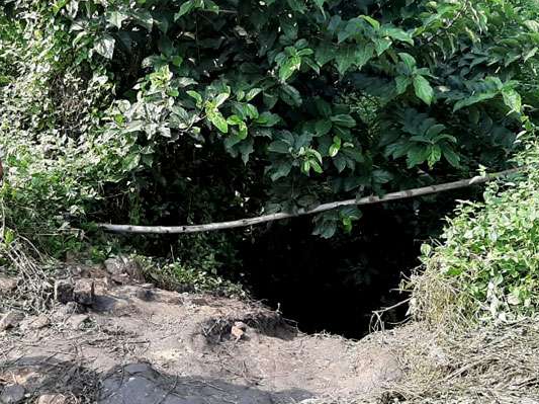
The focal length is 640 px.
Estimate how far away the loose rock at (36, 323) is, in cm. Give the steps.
Endpoints: (21, 327), (50, 320)
True span ≈ 17.9 cm
Span in pixels = √((50 - 21)² + (327 - 320)²) = 30 px
Depth = focal length × true span / span in pixels = 640 × 17.9 / 30 = 381.9 cm
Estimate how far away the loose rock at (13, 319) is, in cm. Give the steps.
Endpoints: (0, 327), (22, 311)
True span ≈ 15.8 cm
Span in pixels = √((22 - 0)² + (327 - 311)²) = 27 px
Depth = focal length × true span / span in pixels = 640 × 15.8 / 27 = 374.5 cm
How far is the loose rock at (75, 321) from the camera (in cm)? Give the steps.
Endpoints: (66, 321), (87, 321)
True span ≈ 12.8 cm
Span in pixels = 87 - 66 = 21 px
Depth = focal length × true span / span in pixels = 640 × 12.8 / 21 = 390.1 cm
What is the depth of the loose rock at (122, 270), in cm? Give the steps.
Endpoints: (104, 265), (143, 270)
True span ≈ 28.0 cm
Span in pixels = √((143 - 104)² + (270 - 265)²) = 39 px
Depth = focal length × true span / span in pixels = 640 × 28.0 / 39 = 459.5 cm
